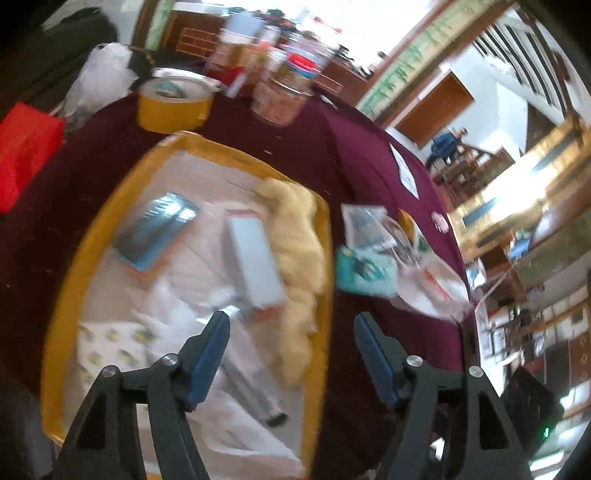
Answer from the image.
(1) What is the distance between the yellow plush cloth at <295, 236> and point <321, 326>, measured point to point? (in centimetres)
Solution: about 8.2 cm
(2) Camera-wise, point <343, 98> or point <385, 323>, which is closer?
Solution: point <385, 323>
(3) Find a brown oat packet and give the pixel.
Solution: not in view
(4) I'd like the distance from the camera to the yellow tape roll. (in centimetres)
Solution: about 21.4 cm
